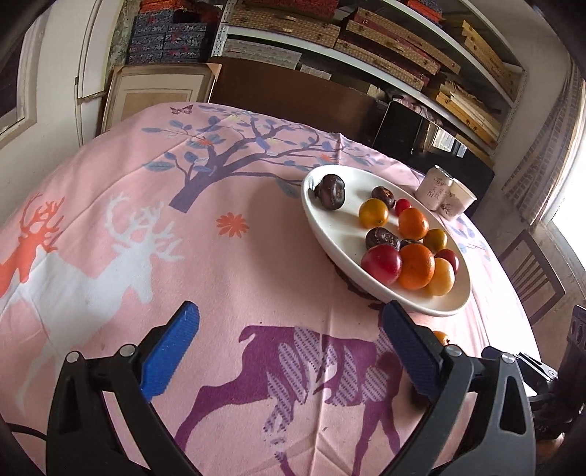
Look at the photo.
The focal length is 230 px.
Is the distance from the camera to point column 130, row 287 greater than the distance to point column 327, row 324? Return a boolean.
false
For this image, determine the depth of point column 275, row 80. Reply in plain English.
35.3 in.
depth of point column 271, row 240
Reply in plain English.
About 8.5 in.
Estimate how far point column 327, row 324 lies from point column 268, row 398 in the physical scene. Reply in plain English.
It's about 3.0 in.
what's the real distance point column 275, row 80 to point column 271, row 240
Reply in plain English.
I get 40.9 in.
